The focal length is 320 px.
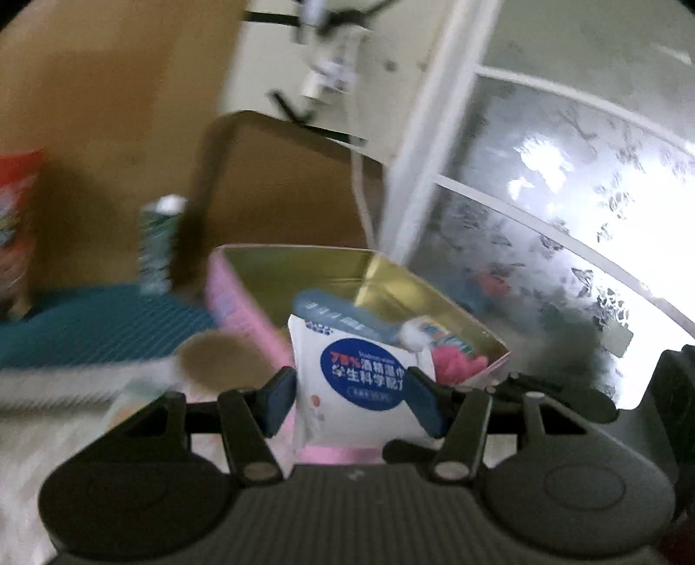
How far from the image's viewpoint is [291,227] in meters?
0.52

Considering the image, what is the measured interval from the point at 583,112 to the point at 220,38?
599 mm

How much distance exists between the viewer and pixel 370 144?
0.59m

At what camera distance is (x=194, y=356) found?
0.23 m

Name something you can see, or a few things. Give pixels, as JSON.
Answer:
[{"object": "white wipes packet", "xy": [361, 374]}, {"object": "pink box", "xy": [243, 283]}]

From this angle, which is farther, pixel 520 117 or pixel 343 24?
pixel 520 117

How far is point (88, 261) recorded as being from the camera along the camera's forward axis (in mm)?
339

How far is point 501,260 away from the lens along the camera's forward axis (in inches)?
22.02

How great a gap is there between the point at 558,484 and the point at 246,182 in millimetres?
495

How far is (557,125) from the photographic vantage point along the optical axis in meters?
0.44

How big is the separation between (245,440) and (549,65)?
0.72m

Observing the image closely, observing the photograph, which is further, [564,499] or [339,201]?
[339,201]

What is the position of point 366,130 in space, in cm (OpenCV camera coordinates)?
(2.0, -32.0, 56.8)

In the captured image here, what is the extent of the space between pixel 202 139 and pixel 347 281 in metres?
0.34

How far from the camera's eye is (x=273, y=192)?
47.8cm

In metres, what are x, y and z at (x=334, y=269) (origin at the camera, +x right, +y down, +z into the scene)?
(-0.035, -0.042, 0.536)

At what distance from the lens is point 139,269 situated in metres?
0.40

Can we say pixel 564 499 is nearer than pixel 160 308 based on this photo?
Yes
